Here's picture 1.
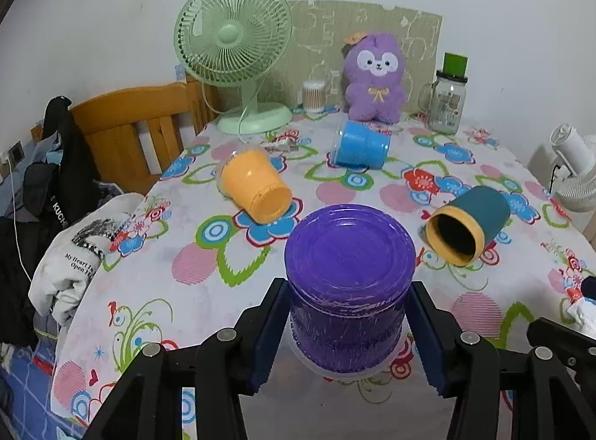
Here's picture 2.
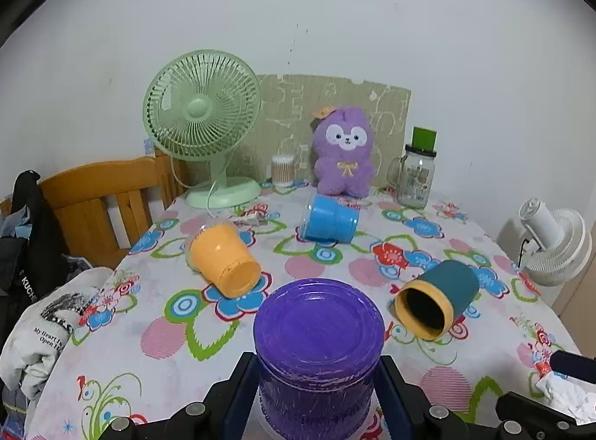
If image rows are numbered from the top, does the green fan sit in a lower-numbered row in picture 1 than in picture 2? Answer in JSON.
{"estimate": "yes"}
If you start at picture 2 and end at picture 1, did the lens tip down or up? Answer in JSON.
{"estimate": "down"}
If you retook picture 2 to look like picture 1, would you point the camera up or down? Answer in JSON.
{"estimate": "down"}
